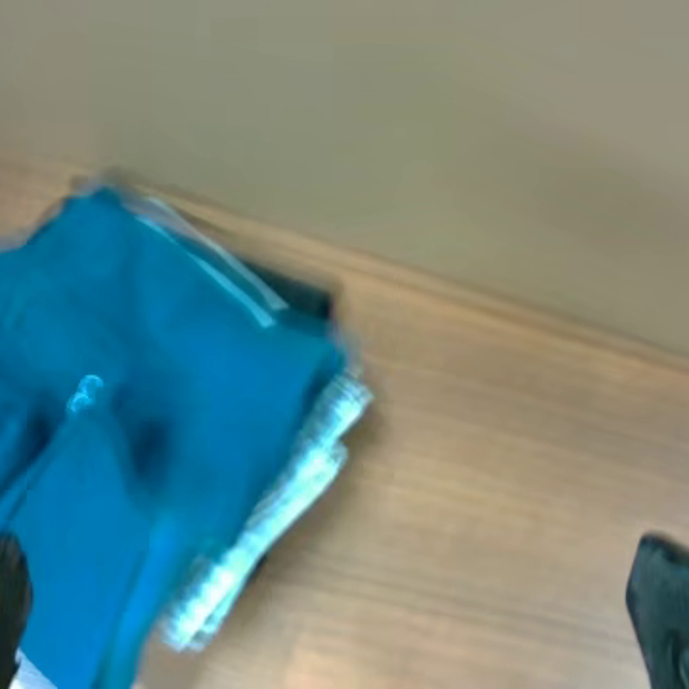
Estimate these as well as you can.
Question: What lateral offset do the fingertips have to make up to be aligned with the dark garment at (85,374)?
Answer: 5.4 inches to the left.

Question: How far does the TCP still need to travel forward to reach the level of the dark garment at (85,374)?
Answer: About 8.9 inches.

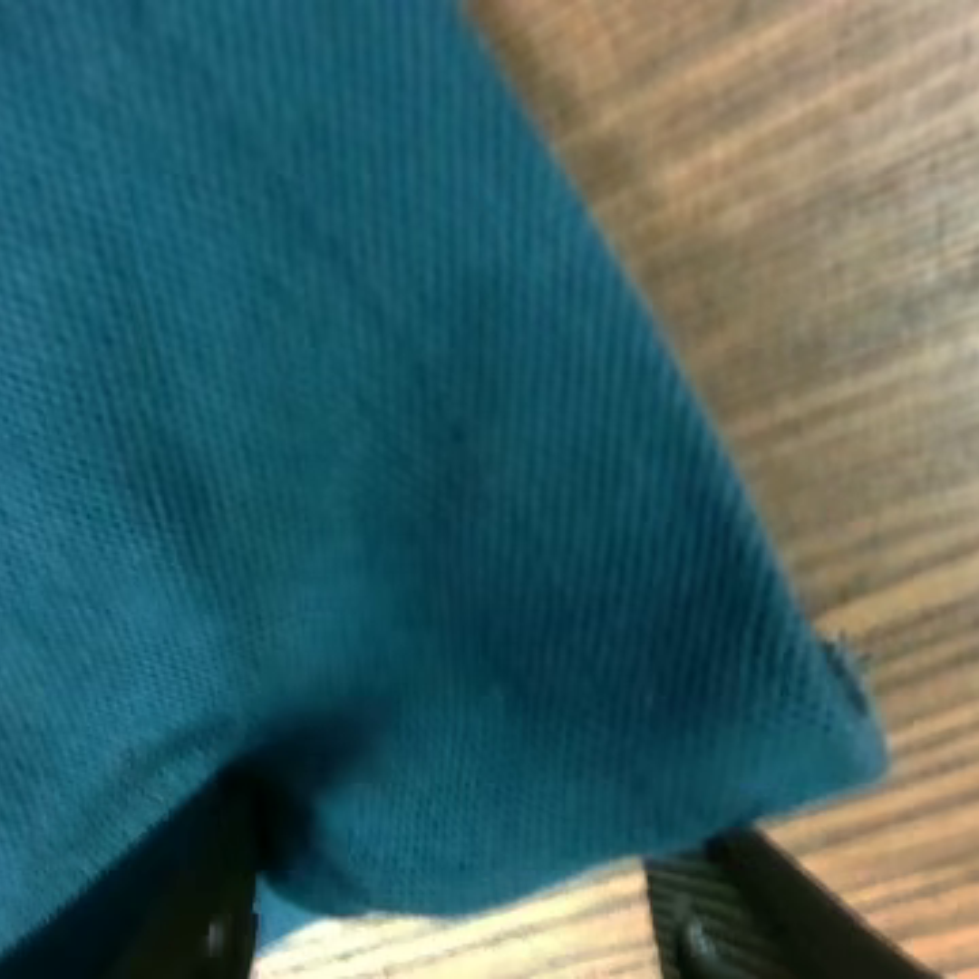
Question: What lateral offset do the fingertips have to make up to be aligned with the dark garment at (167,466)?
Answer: 1.0 inches to the left.

